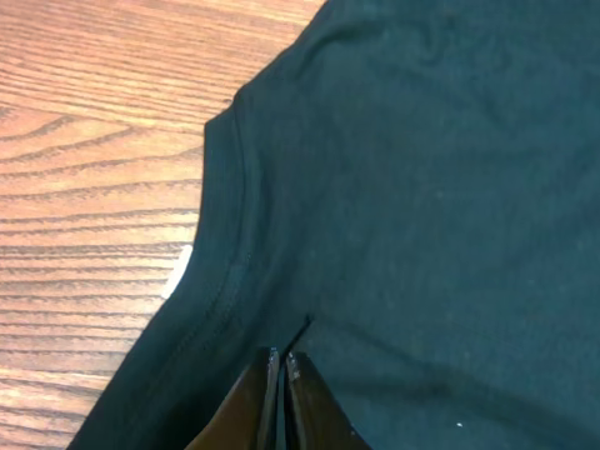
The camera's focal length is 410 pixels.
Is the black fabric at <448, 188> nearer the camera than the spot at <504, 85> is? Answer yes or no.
Yes

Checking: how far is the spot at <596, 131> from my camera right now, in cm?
About 25.4 centimetres

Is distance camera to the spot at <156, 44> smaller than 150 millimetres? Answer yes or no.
No

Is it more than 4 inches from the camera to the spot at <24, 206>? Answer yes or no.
Yes

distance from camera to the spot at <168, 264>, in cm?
About 18.5 centimetres

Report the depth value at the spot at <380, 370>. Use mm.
About 182 millimetres

